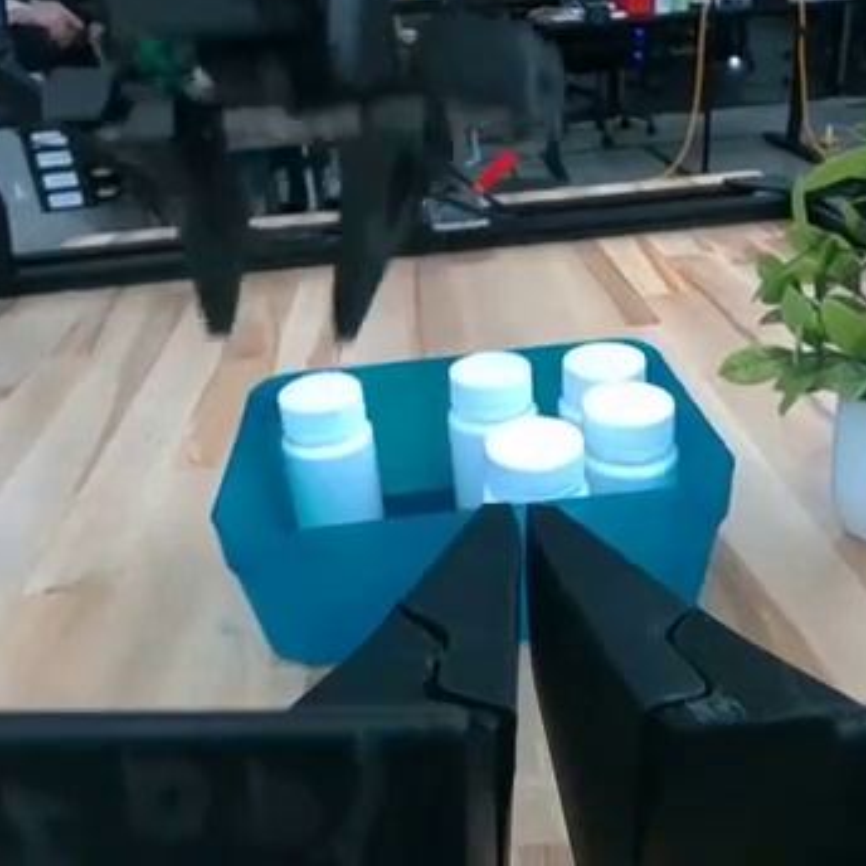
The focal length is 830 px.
1. Which should a helper touch first if told to work through the objects from right to left in this photo, the round white cap seen at (628, 409) or the bottle seen at (331, 459)?
[A] the bottle
[B] the round white cap
[B] the round white cap
2. To crop the bottle seen at (331, 459) out of this picture while leaving the round white cap seen at (628, 409) in, which edge, right or left, should the crop come from?
[A] right
[B] left
[B] left
